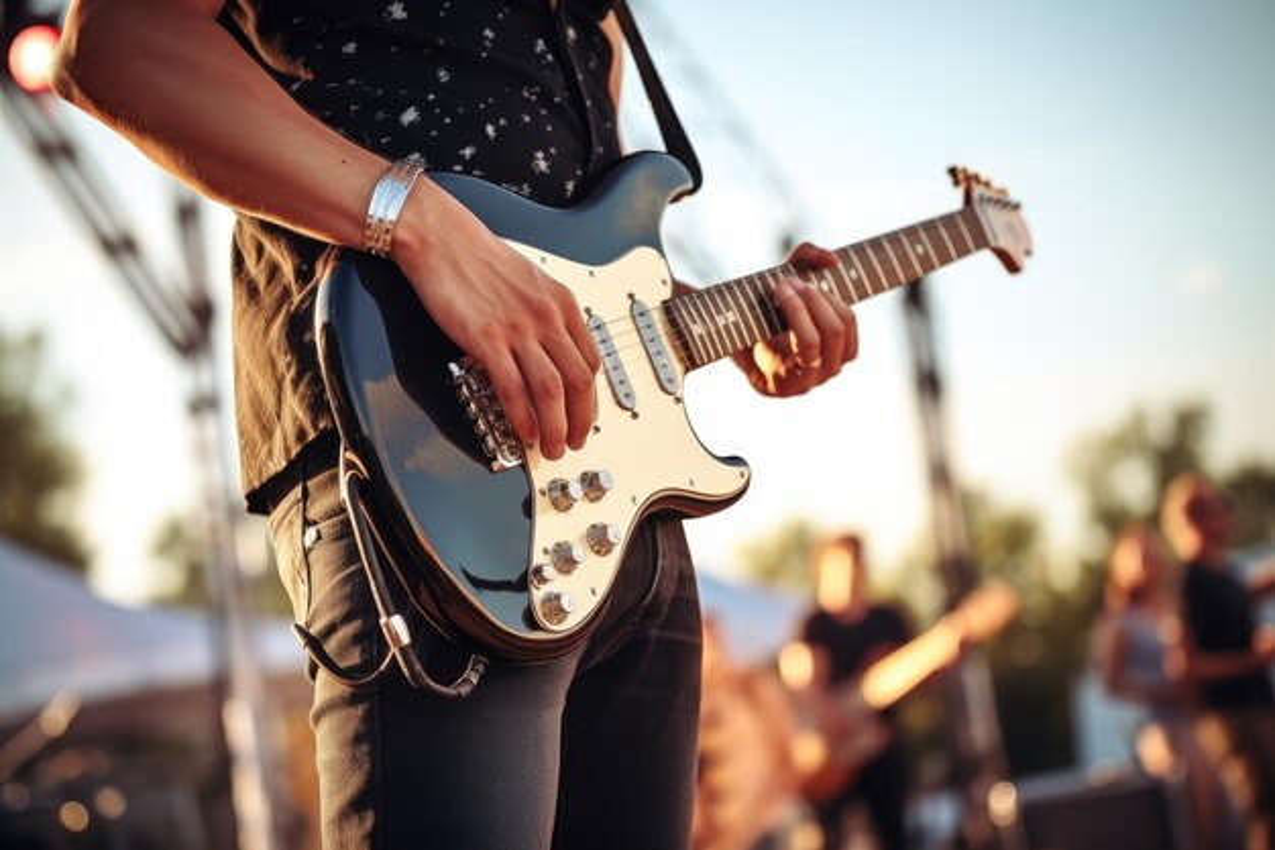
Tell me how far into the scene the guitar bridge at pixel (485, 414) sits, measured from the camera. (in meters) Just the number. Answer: 1.95
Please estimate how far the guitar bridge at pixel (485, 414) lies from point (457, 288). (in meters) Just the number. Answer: 0.14
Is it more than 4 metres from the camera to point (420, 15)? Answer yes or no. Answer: No.
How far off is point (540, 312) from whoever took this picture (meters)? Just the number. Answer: 1.92
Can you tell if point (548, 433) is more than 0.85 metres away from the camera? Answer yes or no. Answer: Yes.
